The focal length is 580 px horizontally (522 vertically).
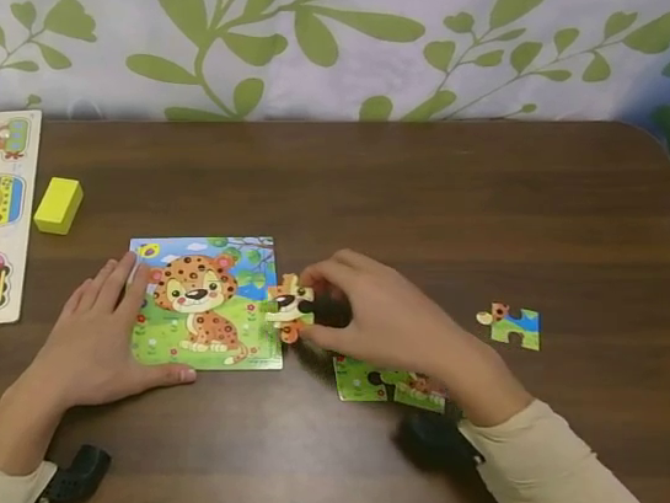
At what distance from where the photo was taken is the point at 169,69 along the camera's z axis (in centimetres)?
59.8

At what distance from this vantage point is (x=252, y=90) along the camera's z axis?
0.64 metres

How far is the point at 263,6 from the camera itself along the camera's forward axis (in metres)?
0.53

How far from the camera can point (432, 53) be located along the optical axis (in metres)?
0.63

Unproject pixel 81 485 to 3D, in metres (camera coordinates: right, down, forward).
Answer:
(-0.191, 0.196, 0.434)

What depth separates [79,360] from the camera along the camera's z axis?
0.45 m

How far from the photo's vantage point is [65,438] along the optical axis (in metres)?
0.47

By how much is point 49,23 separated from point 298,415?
494 mm

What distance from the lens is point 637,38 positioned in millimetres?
657

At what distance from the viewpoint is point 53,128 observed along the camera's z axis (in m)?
0.64

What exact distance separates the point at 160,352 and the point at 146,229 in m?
0.15

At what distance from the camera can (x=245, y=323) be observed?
55.2 cm

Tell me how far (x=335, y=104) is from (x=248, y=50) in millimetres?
153

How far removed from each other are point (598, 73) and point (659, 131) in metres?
0.17

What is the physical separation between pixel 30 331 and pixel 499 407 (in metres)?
0.40

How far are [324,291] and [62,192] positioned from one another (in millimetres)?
293

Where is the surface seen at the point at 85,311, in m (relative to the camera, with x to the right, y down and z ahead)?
(-0.227, 0.063, 0.507)

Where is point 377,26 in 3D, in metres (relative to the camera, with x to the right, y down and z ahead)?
(0.044, -0.257, 0.588)
